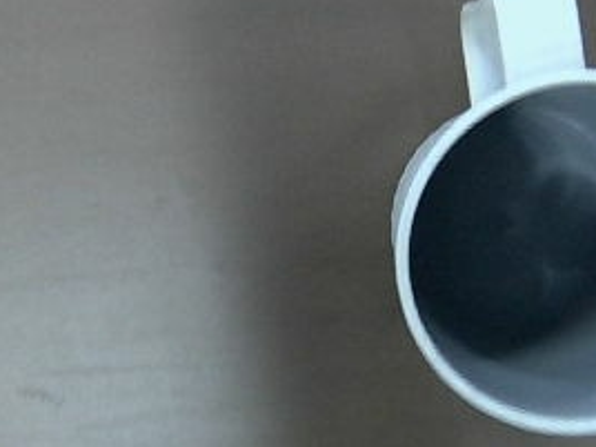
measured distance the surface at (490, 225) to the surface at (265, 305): 76 mm
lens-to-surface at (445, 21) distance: 322 mm
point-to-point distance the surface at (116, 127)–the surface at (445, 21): 107 mm
